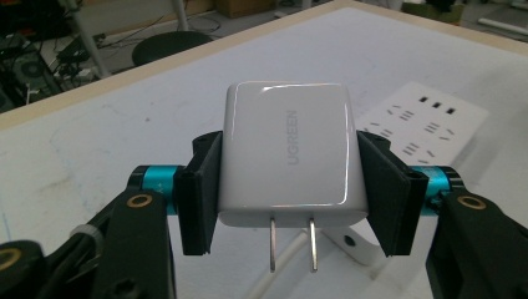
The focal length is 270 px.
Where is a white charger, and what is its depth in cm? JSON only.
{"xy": [292, 186], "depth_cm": 9.1}
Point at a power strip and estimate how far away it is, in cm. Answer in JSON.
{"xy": [427, 121], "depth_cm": 26.2}
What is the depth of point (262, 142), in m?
0.10
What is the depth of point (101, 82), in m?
0.39
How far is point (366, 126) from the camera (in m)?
0.26
